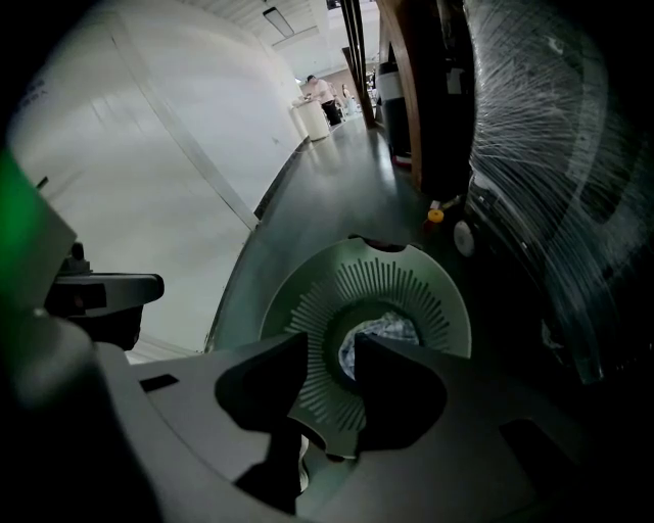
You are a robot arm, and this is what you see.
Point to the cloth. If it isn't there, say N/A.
387,328
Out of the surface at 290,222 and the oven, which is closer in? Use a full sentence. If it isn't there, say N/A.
N/A
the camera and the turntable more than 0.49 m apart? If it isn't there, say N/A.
N/A
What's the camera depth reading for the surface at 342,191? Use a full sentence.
The camera sees the surface at 342,191 at a depth of 1.018 m.
